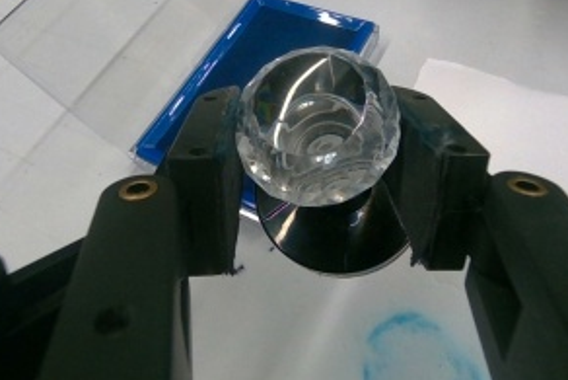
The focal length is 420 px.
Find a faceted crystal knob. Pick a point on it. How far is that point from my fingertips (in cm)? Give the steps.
Where the fingertips would meet: pixel (309, 132), depth: about 10.8 cm
Faceted crystal knob: pixel (316, 135), depth: about 9.6 cm
Ahead = object depth - fingertip depth = 9.6 - 10.8 = -1.2 cm
Right of the fingertips: about 0.1 cm
Down from the fingertips: about 0.1 cm
Distance = sqrt(ahead^2 + right^2 + down^2) = sqrt((-1.2)^2 + 0.1^2 + 0.1^2) = 1.2 cm
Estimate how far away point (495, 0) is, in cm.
26.5
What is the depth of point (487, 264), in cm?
7.8
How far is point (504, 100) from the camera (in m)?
0.229
